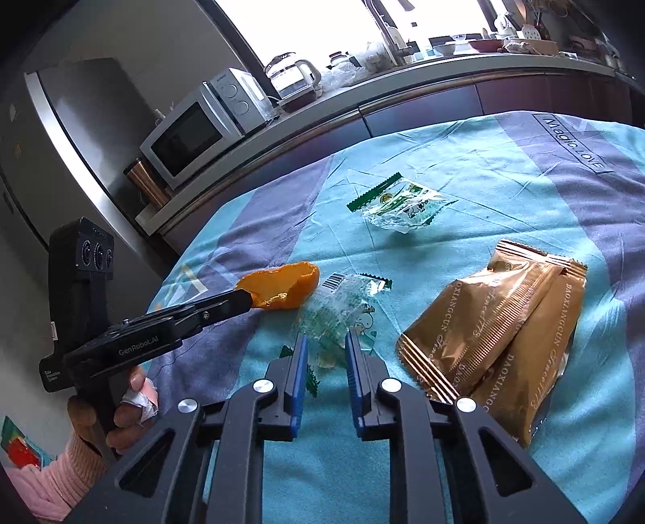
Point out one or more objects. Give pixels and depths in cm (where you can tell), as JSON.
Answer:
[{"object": "microwave", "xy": [194, 132], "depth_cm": 63.6}, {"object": "pink sleeve", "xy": [60, 475]}, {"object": "kettle", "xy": [294, 80], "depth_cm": 73.6}, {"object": "gold snack packet", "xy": [503, 334], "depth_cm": 8.0}]

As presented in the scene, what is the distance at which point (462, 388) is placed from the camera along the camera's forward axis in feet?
0.278

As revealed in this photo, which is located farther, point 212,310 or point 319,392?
point 212,310

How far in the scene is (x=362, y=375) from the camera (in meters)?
0.084

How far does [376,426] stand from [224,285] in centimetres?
23.9

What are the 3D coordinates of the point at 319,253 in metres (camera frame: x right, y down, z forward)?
(-0.004, -0.023, 0.215)

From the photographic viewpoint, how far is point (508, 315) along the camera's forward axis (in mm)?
82

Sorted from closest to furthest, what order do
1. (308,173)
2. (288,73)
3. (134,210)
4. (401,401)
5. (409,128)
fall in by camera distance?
(401,401) → (308,173) → (409,128) → (134,210) → (288,73)

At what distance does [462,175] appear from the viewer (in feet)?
0.637

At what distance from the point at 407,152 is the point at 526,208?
177 mm

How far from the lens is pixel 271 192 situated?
15.37 inches

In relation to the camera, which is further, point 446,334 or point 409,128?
point 409,128

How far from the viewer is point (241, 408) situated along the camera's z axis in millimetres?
65

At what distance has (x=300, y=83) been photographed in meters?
0.739

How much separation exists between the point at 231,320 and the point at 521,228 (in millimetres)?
245

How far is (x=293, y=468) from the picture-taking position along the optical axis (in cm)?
10.3

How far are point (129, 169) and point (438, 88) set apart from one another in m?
0.936

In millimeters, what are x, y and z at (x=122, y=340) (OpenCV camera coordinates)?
(-110, 33, 99)
